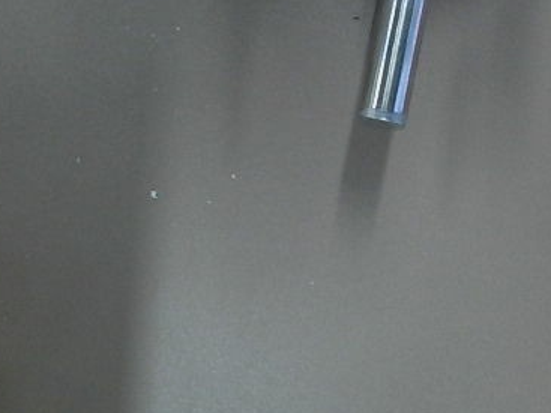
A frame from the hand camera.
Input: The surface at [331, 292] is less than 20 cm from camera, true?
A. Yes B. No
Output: B. No
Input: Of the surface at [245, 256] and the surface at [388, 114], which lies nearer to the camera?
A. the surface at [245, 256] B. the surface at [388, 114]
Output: B. the surface at [388, 114]
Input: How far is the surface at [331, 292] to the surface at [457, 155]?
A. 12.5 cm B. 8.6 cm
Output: B. 8.6 cm
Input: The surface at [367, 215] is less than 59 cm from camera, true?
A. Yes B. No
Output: A. Yes
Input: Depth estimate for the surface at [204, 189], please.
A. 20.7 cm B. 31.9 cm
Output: B. 31.9 cm
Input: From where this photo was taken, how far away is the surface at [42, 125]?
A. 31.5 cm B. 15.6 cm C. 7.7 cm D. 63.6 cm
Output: A. 31.5 cm
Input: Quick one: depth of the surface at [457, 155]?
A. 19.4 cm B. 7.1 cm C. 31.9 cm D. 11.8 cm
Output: C. 31.9 cm
